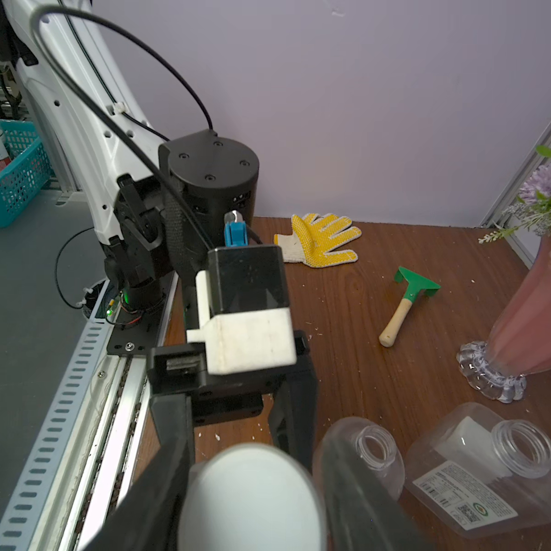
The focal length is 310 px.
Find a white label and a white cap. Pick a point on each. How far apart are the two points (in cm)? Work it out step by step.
White label: at (458, 492), depth ~ 30.9 cm
White cap: at (253, 506), depth ~ 7.4 cm
Offset across the image ~ 26.0 cm
Depth offset = 30.9 - 7.4 = 23.5 cm
Total distance = sqrt(offset across the image**2 + depth offset**2) = sqrt(26.0**2 + 23.5**2) = 35.0 cm
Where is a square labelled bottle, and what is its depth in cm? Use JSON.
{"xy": [482, 467], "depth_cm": 27.3}
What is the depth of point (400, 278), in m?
0.590
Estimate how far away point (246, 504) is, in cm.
7.4
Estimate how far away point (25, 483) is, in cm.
36.0
